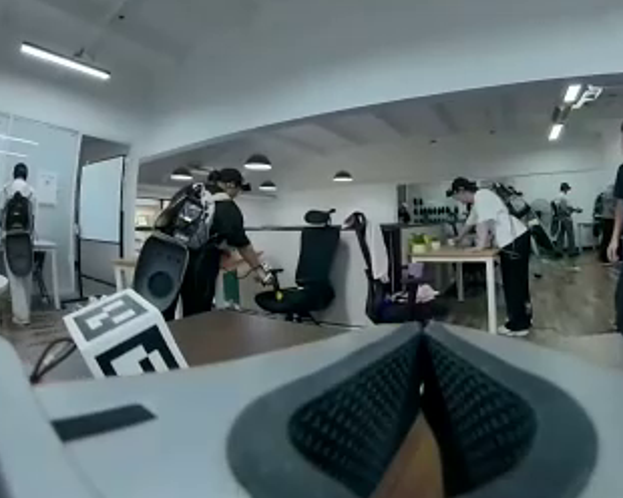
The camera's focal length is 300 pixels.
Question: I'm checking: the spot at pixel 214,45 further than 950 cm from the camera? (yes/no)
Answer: no

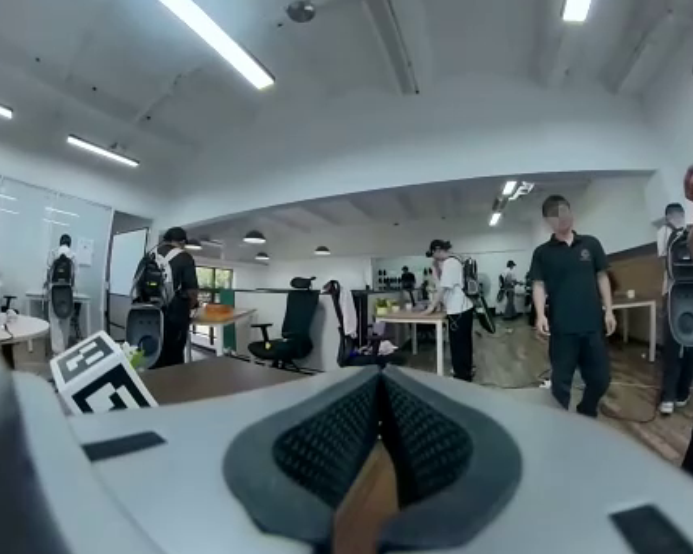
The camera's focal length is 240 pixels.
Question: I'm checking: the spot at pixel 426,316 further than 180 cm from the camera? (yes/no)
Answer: yes

